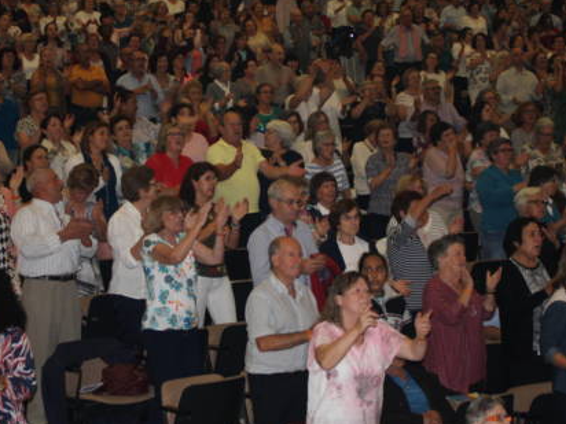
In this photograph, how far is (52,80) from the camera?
11.0 metres

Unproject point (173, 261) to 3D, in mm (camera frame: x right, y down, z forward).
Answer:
(-552, 250, 6085)

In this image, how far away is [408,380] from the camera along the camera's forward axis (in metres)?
5.89

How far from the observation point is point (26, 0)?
14.3 m

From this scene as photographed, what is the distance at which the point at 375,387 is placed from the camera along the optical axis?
499cm

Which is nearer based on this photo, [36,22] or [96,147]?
[96,147]

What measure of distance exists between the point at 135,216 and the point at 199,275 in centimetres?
49

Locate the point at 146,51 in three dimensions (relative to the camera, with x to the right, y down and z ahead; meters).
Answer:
(-1.50, -1.76, 13.17)

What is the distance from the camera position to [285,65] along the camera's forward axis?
13248 mm

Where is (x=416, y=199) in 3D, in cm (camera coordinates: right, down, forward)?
(83, -8, 744)

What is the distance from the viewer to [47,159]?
25.7 ft

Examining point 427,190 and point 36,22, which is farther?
point 36,22

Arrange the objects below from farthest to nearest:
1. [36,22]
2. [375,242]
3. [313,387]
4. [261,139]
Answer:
[36,22] → [261,139] → [375,242] → [313,387]

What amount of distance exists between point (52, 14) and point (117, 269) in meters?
7.71

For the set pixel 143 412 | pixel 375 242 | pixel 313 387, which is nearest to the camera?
pixel 313 387

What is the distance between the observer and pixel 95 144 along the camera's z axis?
8533 mm

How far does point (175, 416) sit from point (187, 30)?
804 centimetres

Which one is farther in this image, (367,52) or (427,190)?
(367,52)

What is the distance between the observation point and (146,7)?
1469cm

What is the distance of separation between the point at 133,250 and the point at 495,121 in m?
5.46

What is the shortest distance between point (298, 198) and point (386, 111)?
16.4 ft

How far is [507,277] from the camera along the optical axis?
6776mm

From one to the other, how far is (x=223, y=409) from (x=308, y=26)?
9.29m
